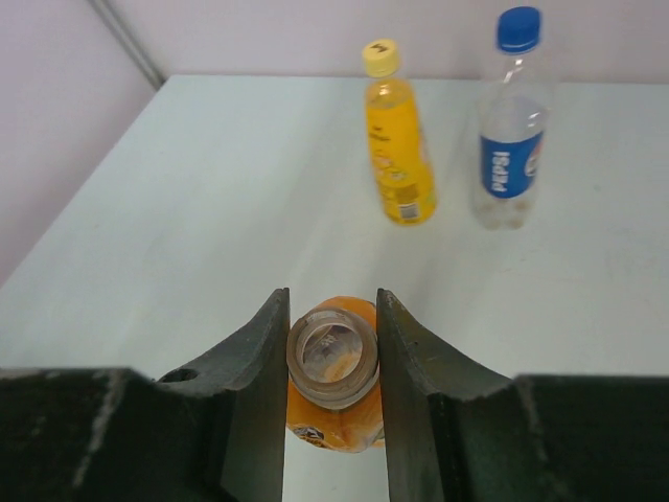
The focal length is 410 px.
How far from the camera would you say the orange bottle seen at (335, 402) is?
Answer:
Estimated at 13.4 cm.
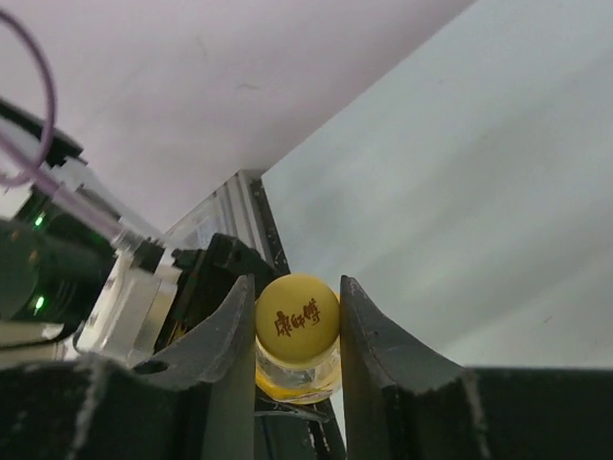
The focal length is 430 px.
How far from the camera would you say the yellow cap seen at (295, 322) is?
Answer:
Estimated at 13.3 cm.
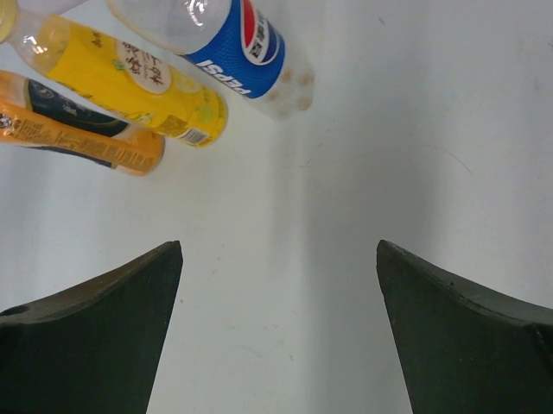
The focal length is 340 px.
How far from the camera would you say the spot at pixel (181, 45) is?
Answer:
Estimated at 21.2 cm.
